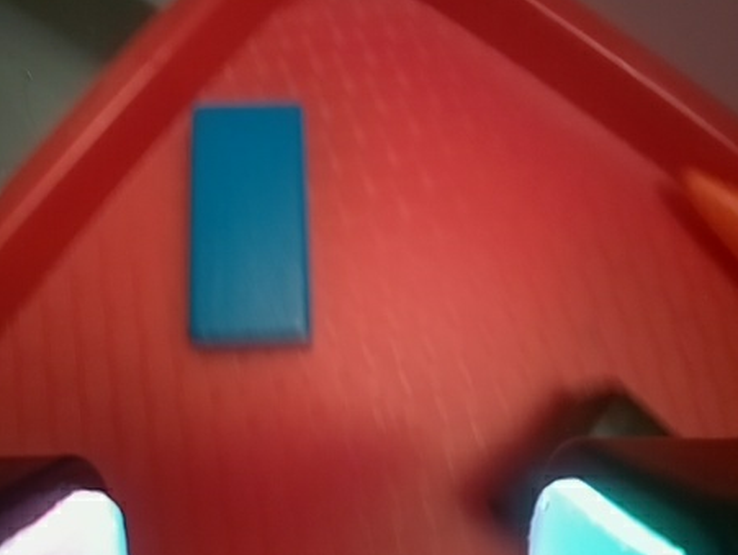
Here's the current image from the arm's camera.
Work out how far the spot at (189, 359) is from the camera's viewpoint. In inches, please.
6.5 in.
what depth is the spot at (202, 369) at
In inches, please.
6.5 in.
What's the camera's distance to the spot at (288, 226)? In inches, please.
6.8 in.
If you stretched a string from the spot at (437, 266) straight to the spot at (733, 135), how long would it be? In inches, please.
4.5 in.
For this image, determine the depth of the spot at (401, 300). In inches, please.
7.1 in.
From this vantage point, how far off is the spot at (733, 135)? In inches, please.
7.6 in.
How far off is the spot at (437, 266) from whoever took this picture? In inches, please.
7.3 in.
